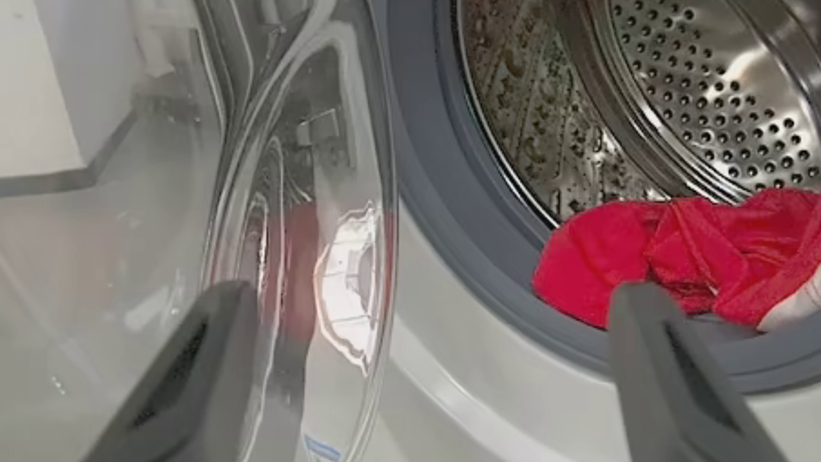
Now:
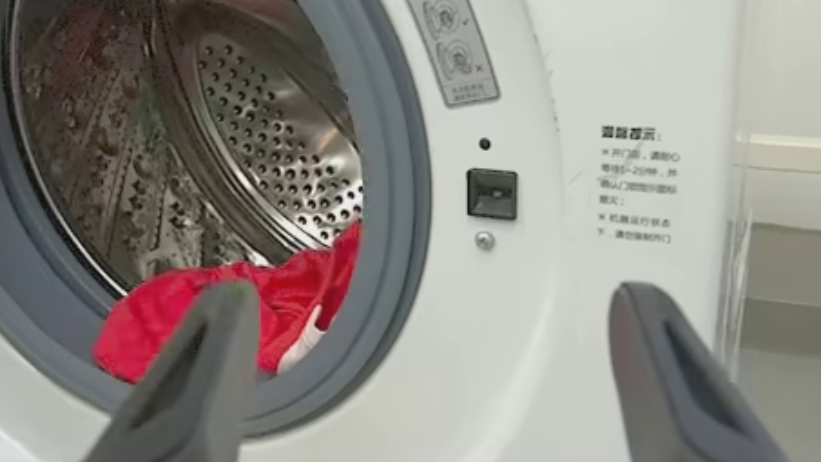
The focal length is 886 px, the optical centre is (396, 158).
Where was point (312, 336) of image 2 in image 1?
out of view
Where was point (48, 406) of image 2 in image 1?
[486, 341]
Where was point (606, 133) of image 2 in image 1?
out of view
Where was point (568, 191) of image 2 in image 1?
out of view
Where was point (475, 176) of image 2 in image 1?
out of view
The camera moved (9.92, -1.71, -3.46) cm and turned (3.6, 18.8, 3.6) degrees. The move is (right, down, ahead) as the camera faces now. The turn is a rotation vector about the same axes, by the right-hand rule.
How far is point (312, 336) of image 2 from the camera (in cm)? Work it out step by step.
Match in image 1: out of view, so can't triangulate
Depth by eye ≈ 44.0 cm
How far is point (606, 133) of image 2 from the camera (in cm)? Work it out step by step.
Match in image 1: out of view, so can't triangulate
Depth by eye ≈ 32.7 cm
